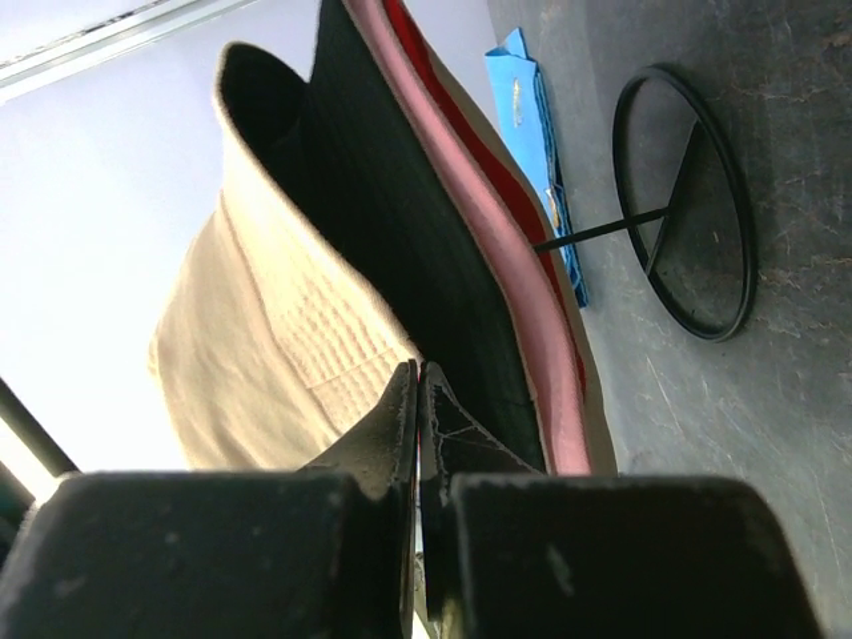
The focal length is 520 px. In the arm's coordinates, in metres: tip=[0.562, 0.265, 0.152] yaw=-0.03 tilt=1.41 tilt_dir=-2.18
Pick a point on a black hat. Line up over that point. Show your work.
Black hat: at (400, 266)
Where the gripper would land: (478, 363)
Error right in the picture ≈ -0.028 m
Error up in the picture ≈ -0.023 m, after correcting for the viewing angle (in raw pixels, the point is above the landing spot)
Picture right, in the arm's axes = (cos(yaw), sin(yaw)) = (cos(-0.03), sin(-0.03)) = (1.000, -0.030)
Picture up, in the arm's axes = (-sin(yaw), cos(yaw)) = (0.030, 1.000)
Move = error right × picture right + error up × picture up = -0.028 × (1.000, -0.030) + (-0.023) × (0.030, 1.000) = (-0.029, -0.022) m
Goal = tip + move = (0.562, 0.265) + (-0.029, -0.022) = (0.533, 0.243) m
Distance to move = √((-0.029)² + (-0.022)²) = 0.036 m
Lined up before the move (within 0.02 m)? 0.036 ≥ 0.02, so no
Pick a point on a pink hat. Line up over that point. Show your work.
Pink hat: at (501, 253)
Where the gripper would land: (478, 363)
Error right in the picture ≈ -0.028 m, after correcting for the viewing angle (in raw pixels, the point is right of the landing spot)
Error up in the picture ≈ -0.005 m, after correcting for the viewing angle (in raw pixels, the point is above the landing spot)
Picture right, in the arm's axes = (cos(yaw), sin(yaw)) = (cos(-0.03), sin(-0.03)) = (1.000, -0.030)
Picture up, in the arm's axes = (-sin(yaw), cos(yaw)) = (0.030, 1.000)
Move = error right × picture right + error up × picture up = -0.028 × (1.000, -0.030) + (-0.005) × (0.030, 1.000) = (-0.028, -0.004) m
Goal = tip + move = (0.562, 0.265) + (-0.028, -0.004) = (0.534, 0.261) m
Distance to move = √((-0.028)² + (-0.004)²) = 0.028 m
Lined up before the move (within 0.02 m)? 0.028 ≥ 0.02, so no
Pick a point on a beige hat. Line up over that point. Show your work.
Beige hat: at (266, 333)
Where the gripper would land: (478, 363)
Error right in the picture ≈ -0.012 m
Error up in the picture ≈ -0.054 m, after correcting for the viewing angle (in raw pixels, the point is above the landing spot)
Picture right, in the arm's axes = (cos(yaw), sin(yaw)) = (cos(-0.03), sin(-0.03)) = (1.000, -0.030)
Picture up, in the arm's axes = (-sin(yaw), cos(yaw)) = (0.030, 1.000)
Move = error right × picture right + error up × picture up = -0.012 × (1.000, -0.030) + (-0.054) × (0.030, 1.000) = (-0.014, -0.054) m
Goal = tip + move = (0.562, 0.265) + (-0.014, -0.054) = (0.548, 0.211) m
Distance to move = √((-0.014)² + (-0.054)²) = 0.056 m
Lined up before the move (within 0.02 m)? 0.056 ≥ 0.02, so no
